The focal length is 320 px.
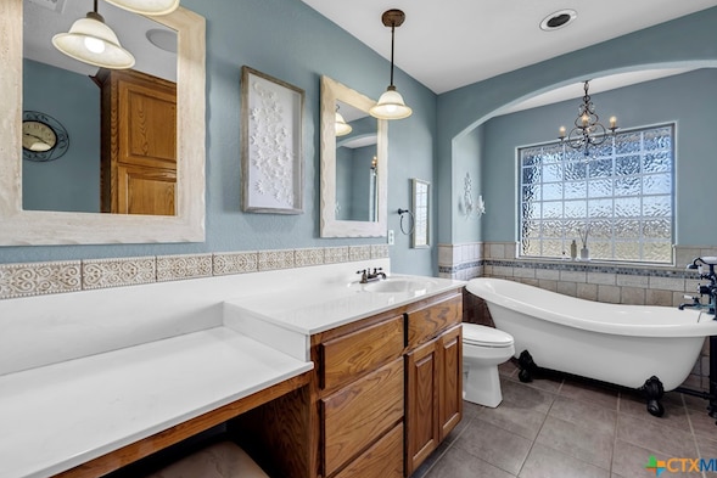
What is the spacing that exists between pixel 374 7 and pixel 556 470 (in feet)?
9.02

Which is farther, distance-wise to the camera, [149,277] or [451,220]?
[451,220]

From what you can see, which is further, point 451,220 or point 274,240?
point 451,220

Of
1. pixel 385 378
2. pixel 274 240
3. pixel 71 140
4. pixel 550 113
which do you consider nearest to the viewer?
pixel 71 140

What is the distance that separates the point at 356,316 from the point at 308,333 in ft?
0.72

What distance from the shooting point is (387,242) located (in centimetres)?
243

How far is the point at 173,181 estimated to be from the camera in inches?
50.9

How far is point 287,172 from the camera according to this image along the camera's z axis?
66.6 inches

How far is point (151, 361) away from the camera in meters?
1.05

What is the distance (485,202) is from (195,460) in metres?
3.59

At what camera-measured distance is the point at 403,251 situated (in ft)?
8.57

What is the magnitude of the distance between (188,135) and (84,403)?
0.99 m

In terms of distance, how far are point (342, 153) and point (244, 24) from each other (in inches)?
33.2

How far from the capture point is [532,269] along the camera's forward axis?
3.41 meters

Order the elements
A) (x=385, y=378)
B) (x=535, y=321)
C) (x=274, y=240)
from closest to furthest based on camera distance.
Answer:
1. (x=385, y=378)
2. (x=274, y=240)
3. (x=535, y=321)

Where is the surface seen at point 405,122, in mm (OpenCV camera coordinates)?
(394, -972, 2601)

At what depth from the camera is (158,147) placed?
1.25 metres

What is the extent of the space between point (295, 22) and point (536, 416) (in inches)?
114

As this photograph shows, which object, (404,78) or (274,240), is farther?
(404,78)

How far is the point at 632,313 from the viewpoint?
2693 millimetres

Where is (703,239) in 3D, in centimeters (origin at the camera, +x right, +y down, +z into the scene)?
(281, 0, 258)

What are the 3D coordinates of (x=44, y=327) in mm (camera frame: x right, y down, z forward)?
(-997, 280, 1015)

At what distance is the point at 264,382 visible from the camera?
3.02ft
